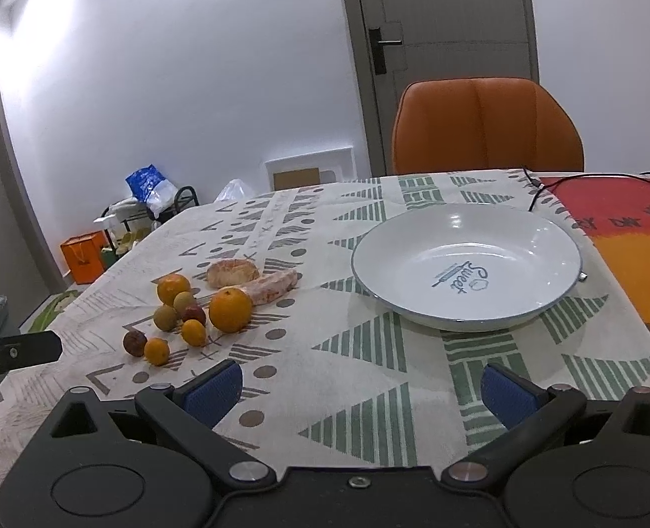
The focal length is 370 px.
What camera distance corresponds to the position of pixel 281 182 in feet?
6.173

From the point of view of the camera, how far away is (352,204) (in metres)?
0.543

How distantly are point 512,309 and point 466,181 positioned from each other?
33.4cm

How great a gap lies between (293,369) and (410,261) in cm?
16.3

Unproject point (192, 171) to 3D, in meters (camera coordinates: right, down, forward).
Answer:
(-0.752, -0.522, 1.981)

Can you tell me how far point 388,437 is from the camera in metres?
0.207

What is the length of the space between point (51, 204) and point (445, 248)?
2941 millimetres

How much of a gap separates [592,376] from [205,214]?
2.095ft

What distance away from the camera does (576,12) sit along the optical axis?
2.929 ft

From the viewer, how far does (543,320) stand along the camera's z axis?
0.261m

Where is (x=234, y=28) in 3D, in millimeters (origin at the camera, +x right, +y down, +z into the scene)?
(-474, -1167, 1560)

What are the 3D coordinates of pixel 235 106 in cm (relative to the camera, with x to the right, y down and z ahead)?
(-47.2, -80.4, 176.8)

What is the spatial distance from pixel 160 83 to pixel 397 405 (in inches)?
82.63

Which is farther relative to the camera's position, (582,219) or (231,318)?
(582,219)

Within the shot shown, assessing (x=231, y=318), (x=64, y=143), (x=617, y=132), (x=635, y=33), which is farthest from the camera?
(x=64, y=143)

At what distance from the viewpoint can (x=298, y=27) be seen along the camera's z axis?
59.98 inches

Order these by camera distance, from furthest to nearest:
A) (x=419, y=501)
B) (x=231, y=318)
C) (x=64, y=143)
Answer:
1. (x=64, y=143)
2. (x=231, y=318)
3. (x=419, y=501)

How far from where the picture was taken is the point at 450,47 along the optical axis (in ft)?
4.765

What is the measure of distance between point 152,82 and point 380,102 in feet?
4.118

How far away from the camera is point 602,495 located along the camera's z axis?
0.038 m

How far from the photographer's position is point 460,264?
35.0 cm

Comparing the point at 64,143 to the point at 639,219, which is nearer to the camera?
the point at 639,219

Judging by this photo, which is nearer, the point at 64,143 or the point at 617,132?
the point at 617,132
